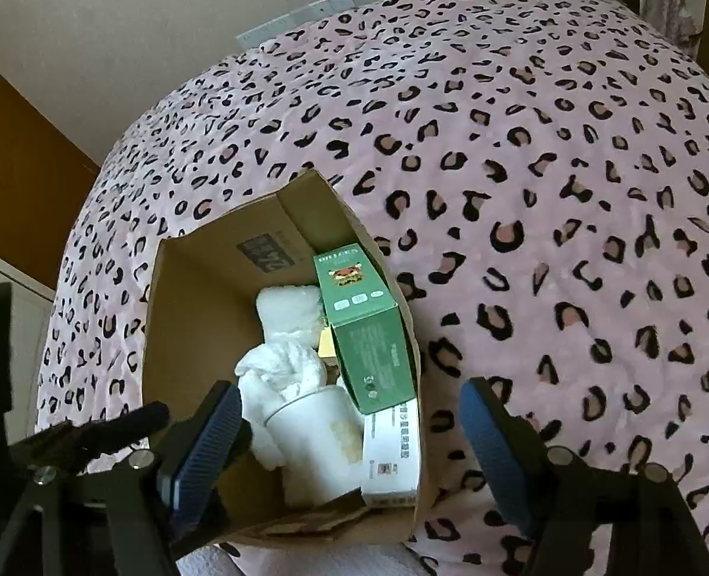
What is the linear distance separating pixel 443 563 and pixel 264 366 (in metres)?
0.241

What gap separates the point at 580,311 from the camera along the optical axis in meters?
0.290

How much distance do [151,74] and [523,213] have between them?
1.735 metres

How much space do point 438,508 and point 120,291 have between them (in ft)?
1.772

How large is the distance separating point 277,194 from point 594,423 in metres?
0.314

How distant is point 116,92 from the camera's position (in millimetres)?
1322

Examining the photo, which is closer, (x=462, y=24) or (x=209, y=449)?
(x=209, y=449)

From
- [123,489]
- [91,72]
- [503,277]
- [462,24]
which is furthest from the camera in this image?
[91,72]

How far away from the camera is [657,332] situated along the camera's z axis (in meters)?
0.255

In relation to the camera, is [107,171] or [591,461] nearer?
[591,461]

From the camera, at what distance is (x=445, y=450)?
0.282 metres

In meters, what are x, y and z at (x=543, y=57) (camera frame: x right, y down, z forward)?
(0.295, -0.358, 0.425)

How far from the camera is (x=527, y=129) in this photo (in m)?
0.380

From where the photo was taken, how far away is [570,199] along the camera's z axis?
32.9 cm

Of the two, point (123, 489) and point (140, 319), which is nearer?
point (123, 489)

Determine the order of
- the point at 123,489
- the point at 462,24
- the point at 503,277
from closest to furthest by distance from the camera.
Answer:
the point at 123,489
the point at 503,277
the point at 462,24

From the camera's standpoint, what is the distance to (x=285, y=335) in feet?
1.107

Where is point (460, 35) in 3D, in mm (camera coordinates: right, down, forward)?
(189, -443, 509)

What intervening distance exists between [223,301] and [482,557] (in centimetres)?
32.7

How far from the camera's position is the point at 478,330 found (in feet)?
1.028

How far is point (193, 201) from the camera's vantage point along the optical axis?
517 mm

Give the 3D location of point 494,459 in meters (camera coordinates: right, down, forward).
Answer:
(0.038, 0.046, 0.085)

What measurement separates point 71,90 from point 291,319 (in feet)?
6.384
